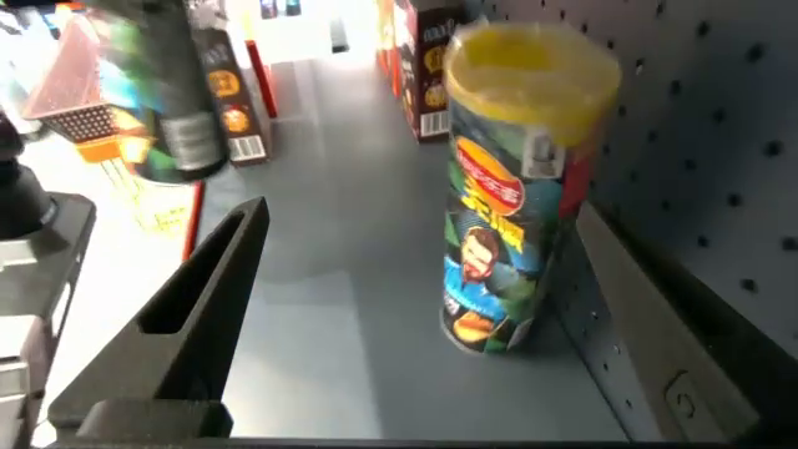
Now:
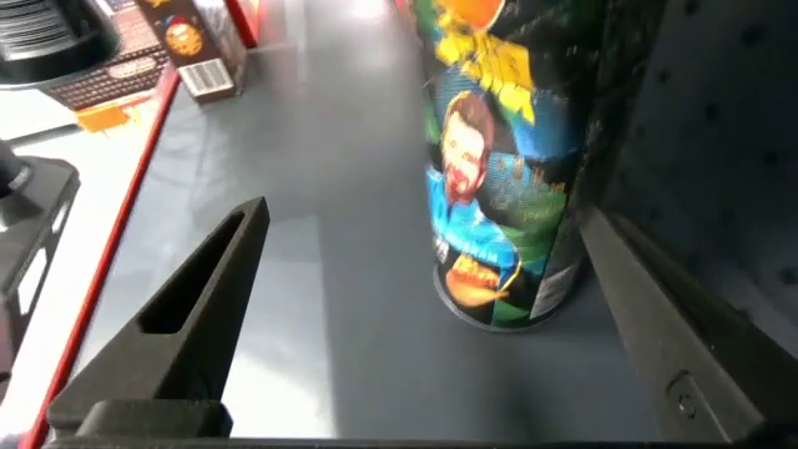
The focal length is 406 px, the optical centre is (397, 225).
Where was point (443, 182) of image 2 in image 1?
[460, 269]
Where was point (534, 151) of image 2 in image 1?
[521, 266]
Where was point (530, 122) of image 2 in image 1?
[520, 253]
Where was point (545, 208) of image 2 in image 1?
[524, 291]
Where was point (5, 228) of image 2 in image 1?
[36, 260]
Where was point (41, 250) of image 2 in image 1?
[68, 283]
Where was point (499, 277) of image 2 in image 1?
[492, 324]
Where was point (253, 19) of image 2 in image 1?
[274, 94]
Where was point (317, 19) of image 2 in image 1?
[328, 99]
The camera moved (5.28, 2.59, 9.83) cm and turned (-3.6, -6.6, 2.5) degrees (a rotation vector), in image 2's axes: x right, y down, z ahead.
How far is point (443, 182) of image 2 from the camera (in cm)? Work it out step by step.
In image 1: (460, 269)
Lens distortion: small
Corrected for the turn = (460, 269) rotated by (3.6, 6.6, -2.5) degrees = (510, 240)
Shift in x = 510 − 443 = 67 px
Pixels from centre = 510 − 397 = 113 px
Depth = (focal length × move right − pixels from centre × move ahead) ÷ shift = (406 × 5.28 − 113 × 9.83) ÷ 67 = (2143.68 − 1110.79) ÷ 67 = 1032.89 ÷ 67 = 15.4 cm
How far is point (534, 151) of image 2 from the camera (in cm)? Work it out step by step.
In image 1: (521, 266)
Lens distortion: small
Corrected for the turn = (521, 266) rotated by (3.6, 6.6, -2.5) degrees = (575, 235)
Shift in y = 235 − 151 = 84 px
Pixels from centre = 235 − 225 = 10 px
Depth = (focal length × move down − pixels from centre × move ahead) ÷ shift = (406 × 2.59 − 10 × 9.83) ÷ 84 = (1051.54 − 98.3) ÷ 84 = 953.24 ÷ 84 = 11.3 cm
